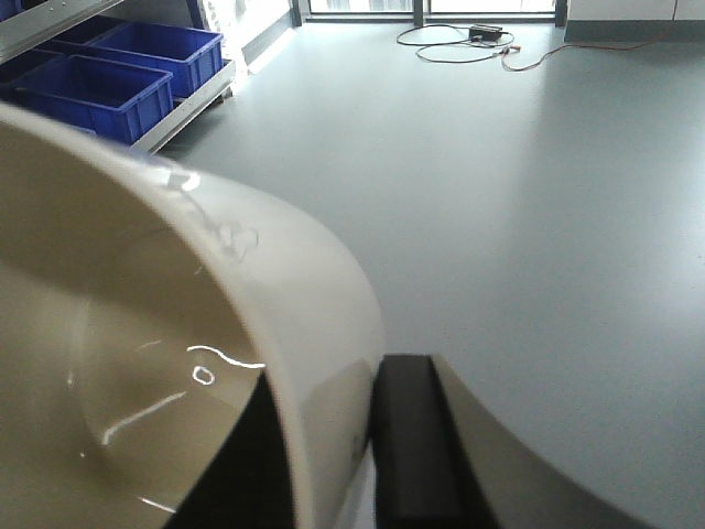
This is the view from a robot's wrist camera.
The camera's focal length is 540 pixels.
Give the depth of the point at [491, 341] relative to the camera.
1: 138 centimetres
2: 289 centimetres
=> 1
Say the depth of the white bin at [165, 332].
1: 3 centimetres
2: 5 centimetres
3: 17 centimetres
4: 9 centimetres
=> 3
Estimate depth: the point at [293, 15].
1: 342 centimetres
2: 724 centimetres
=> 1
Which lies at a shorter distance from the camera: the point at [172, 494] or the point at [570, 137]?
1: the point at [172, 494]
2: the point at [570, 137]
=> 1
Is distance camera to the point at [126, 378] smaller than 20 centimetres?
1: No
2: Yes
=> 2
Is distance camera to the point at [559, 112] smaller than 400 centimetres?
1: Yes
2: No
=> 1
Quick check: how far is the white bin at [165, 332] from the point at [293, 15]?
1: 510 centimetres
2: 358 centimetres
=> 2
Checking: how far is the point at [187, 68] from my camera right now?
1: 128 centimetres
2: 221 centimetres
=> 2
